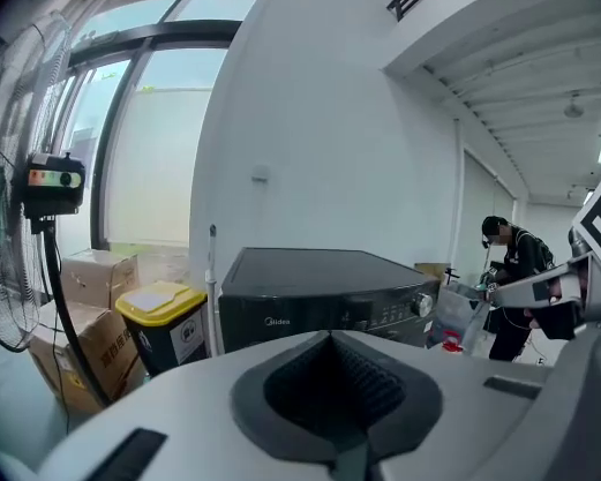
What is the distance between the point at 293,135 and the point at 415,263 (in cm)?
143.3

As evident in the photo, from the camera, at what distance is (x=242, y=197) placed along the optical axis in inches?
38.11

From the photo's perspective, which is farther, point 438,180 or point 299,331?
point 438,180

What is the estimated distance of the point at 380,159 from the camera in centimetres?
113.0

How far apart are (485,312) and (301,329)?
1844 mm

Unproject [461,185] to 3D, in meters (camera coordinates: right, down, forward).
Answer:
(1.737, -0.641, 1.382)

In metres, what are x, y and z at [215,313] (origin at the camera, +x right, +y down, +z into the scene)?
(-0.303, 0.249, 0.563)

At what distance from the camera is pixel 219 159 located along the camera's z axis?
91.3cm

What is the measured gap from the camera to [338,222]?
1.114 metres

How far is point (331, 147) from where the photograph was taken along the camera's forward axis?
3.408ft

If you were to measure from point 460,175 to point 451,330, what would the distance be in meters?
1.618

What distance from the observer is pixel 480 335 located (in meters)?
0.975

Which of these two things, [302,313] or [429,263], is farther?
[429,263]

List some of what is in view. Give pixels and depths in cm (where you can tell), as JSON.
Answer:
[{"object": "cardboard boxes", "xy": [87, 350]}, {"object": "silver knob", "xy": [427, 303], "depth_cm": 37.5}]

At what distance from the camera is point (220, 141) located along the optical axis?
89.8cm

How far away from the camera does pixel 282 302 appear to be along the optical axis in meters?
0.304

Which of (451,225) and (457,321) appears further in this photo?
(451,225)

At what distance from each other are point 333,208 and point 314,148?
400mm
